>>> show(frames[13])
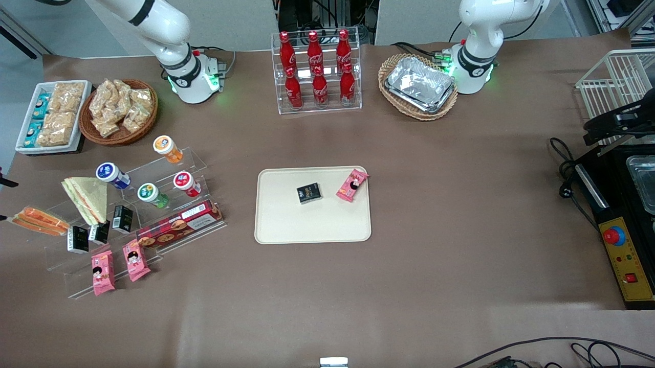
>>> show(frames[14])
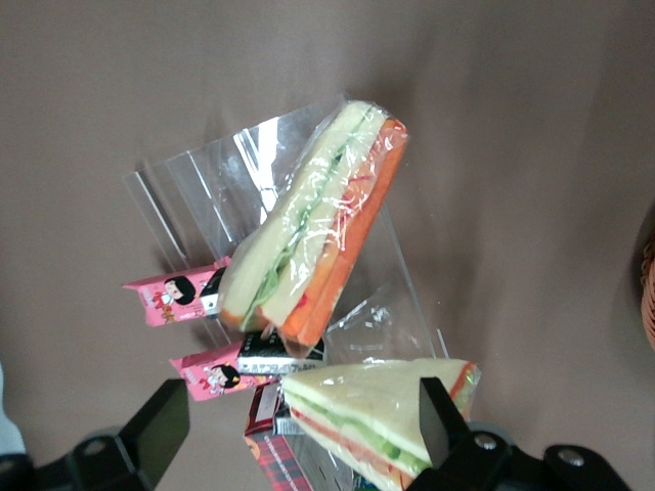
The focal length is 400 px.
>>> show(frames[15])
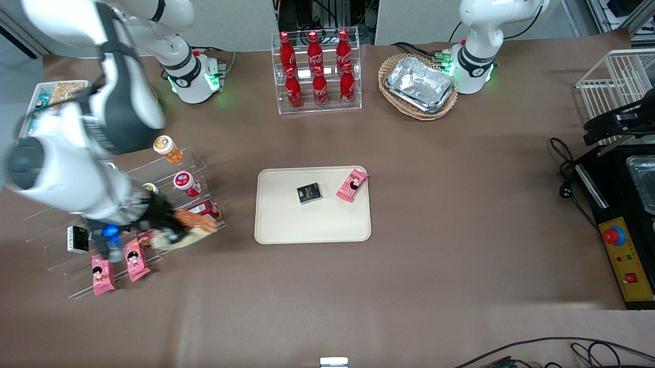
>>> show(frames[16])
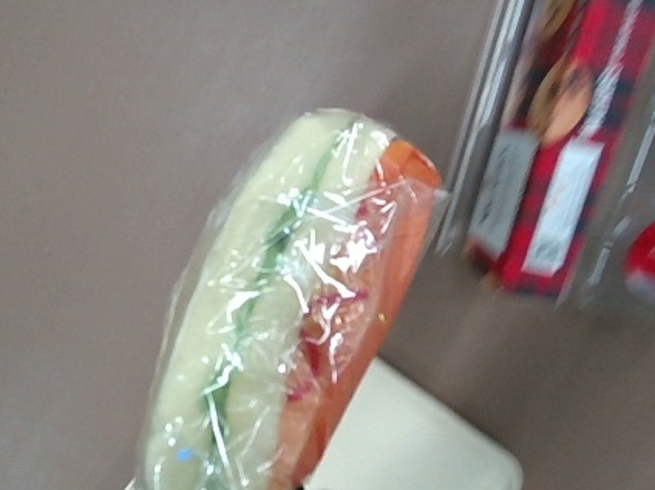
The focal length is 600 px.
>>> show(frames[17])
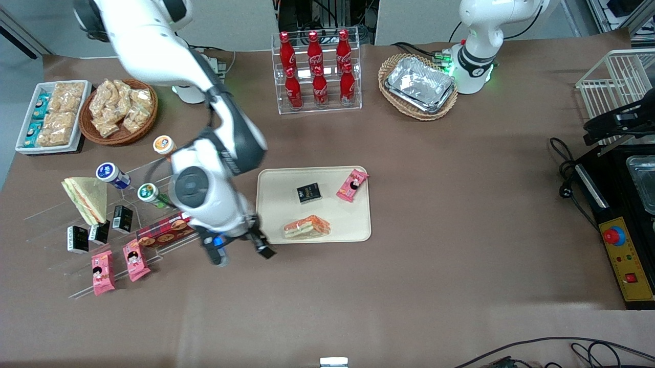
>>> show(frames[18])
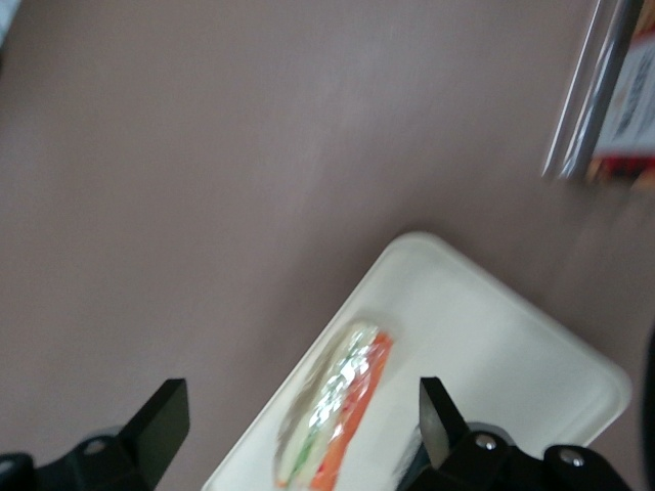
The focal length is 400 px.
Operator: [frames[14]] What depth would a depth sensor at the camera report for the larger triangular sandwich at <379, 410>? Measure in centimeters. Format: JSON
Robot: {"result_cm": 25.0}
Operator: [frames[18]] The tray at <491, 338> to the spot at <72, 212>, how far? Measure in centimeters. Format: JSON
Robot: {"result_cm": 40.8}
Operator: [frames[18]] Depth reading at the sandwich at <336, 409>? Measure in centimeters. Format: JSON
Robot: {"result_cm": 33.9}
